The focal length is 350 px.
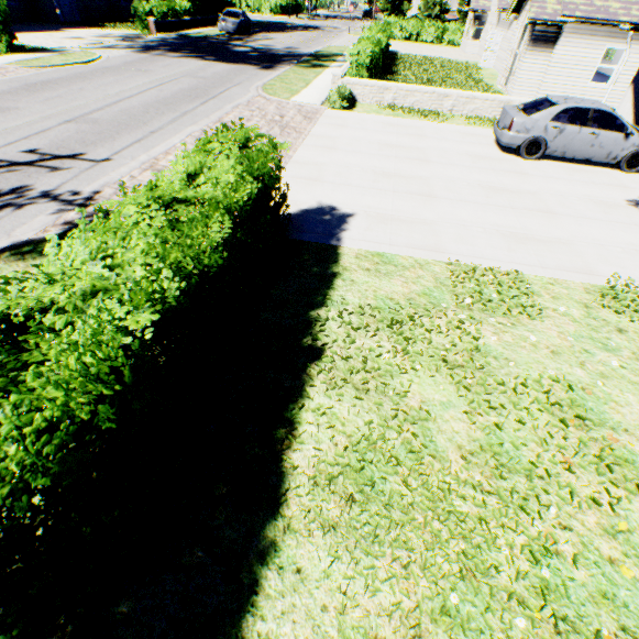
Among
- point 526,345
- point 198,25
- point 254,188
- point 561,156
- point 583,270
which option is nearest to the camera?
point 254,188

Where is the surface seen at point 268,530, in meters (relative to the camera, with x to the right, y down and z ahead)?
(-0.43, 1.84, 3.12)

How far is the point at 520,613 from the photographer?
9.08 feet

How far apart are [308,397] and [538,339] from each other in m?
3.49

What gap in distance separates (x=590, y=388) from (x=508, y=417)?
4.38ft

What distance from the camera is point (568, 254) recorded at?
6.78 metres

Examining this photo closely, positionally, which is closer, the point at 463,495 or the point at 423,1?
the point at 463,495

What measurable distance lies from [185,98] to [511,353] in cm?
1483

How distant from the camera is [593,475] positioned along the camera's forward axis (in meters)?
3.60

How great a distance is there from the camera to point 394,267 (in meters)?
6.13

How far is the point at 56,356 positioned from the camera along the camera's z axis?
2.28m

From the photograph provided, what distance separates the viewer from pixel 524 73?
17626 mm

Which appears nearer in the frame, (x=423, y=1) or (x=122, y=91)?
(x=122, y=91)

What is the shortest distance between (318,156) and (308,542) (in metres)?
9.44

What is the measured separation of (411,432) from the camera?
3831mm

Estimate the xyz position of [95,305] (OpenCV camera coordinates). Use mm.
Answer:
(-1586, -104, 2543)

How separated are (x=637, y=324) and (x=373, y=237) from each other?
14.8ft

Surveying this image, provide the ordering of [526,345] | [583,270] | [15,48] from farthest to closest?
[15,48], [583,270], [526,345]

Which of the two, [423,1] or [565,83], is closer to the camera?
[565,83]

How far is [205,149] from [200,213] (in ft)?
6.01

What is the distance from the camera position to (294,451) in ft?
12.0

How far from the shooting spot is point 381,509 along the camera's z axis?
3.26 meters

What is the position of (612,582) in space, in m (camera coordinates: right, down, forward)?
(2.48, 2.22, 2.95)
